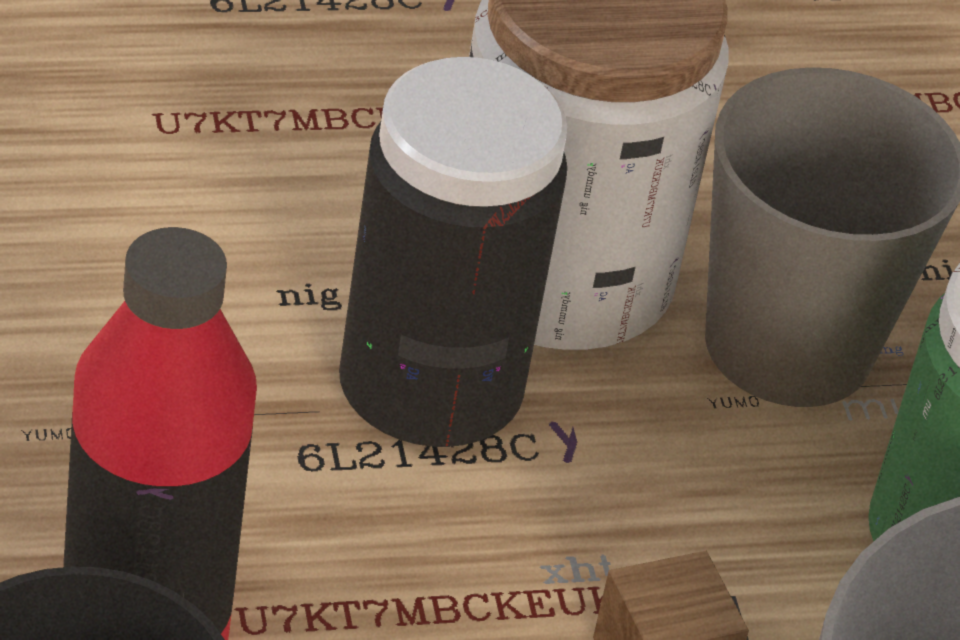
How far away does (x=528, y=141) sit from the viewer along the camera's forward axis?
1092mm

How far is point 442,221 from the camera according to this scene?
42.85 inches

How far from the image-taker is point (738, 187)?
3.747 feet

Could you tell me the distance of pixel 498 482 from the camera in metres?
1.163

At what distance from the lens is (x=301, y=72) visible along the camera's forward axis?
130.5cm

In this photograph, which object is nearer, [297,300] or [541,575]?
[541,575]

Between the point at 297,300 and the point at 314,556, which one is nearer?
the point at 314,556

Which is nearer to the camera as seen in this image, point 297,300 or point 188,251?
point 188,251

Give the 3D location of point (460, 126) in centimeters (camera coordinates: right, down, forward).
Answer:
(-0.6, -6.4, 109.3)

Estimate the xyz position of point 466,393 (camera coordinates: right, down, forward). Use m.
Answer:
(-0.005, 0.025, 1.146)

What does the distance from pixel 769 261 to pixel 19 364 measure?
0.876 ft

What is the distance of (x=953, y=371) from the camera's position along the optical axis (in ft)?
3.564

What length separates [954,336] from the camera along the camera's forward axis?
3.546ft

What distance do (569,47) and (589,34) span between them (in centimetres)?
1.1

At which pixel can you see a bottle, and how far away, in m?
(164,428), 0.993 m

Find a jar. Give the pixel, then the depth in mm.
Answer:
[453,251], 1097 mm

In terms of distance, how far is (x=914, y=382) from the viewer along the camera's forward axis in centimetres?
111.1

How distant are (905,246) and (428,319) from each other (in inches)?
6.58

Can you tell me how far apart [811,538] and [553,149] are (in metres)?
0.177
